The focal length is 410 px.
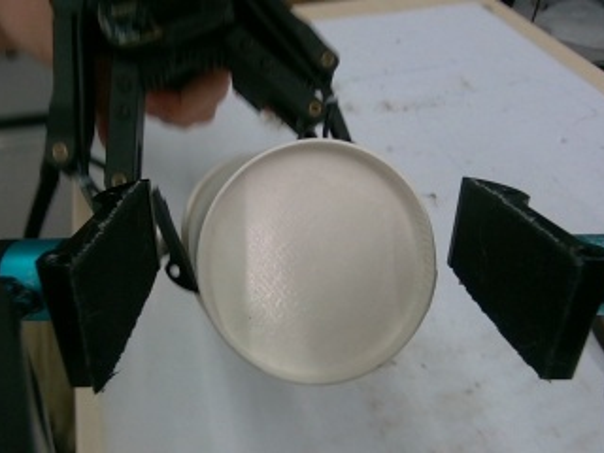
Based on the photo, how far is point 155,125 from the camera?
36.7 centimetres

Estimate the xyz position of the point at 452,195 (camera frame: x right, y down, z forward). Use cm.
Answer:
(11.9, -2.5, 33.6)

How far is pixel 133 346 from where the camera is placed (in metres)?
0.238

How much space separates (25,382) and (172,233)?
8.8 cm

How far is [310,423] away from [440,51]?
1.401 feet

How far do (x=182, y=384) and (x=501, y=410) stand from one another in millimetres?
178

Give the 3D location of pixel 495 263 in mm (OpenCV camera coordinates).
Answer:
(44, 8, 96)

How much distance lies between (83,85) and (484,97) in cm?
39.8

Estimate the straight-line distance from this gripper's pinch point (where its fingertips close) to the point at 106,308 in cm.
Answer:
5.4

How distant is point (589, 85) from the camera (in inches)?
17.82

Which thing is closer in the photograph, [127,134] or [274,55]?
[127,134]

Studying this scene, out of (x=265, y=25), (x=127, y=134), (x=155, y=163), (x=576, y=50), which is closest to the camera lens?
(x=127, y=134)

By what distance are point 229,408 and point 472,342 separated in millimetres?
151

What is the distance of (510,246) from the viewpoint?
9.1 centimetres

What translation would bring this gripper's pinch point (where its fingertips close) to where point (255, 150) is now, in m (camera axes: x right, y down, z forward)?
(-0.041, -0.072, 0.240)

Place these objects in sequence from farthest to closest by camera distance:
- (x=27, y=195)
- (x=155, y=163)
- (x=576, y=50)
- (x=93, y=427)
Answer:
(x=576, y=50) > (x=27, y=195) > (x=155, y=163) > (x=93, y=427)

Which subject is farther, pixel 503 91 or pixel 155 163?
pixel 503 91

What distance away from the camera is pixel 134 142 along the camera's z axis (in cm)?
13.7

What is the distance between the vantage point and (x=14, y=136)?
46.88 inches

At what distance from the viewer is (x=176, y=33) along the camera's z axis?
0.147 metres

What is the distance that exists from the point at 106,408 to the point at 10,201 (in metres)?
1.088

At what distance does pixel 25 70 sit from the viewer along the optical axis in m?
1.376

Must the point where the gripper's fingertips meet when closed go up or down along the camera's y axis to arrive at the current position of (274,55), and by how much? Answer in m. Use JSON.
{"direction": "up", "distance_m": 0.074}

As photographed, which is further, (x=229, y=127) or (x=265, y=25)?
(x=229, y=127)

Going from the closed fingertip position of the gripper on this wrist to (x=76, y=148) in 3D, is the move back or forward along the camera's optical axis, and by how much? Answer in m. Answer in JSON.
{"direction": "forward", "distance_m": 0.019}

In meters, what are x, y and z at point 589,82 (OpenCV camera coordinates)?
(0.306, -0.154, 0.458)

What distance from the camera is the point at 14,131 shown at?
1.183m
